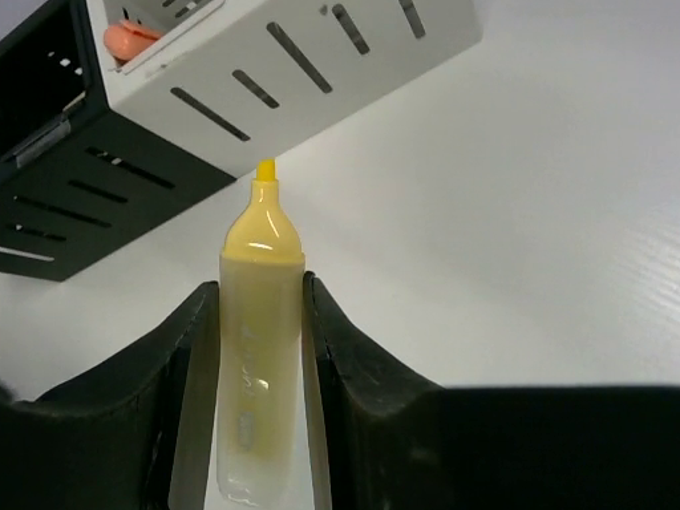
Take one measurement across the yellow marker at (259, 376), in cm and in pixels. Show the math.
Real size: about 10.0 cm
Edge pixels: (256, 505), (265, 161)
Apparent size = sqrt((265 - 256)^2 + (505 - 161)^2) = 344 px
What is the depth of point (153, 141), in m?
0.313
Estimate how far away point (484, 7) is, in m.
0.328
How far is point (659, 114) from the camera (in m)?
0.268
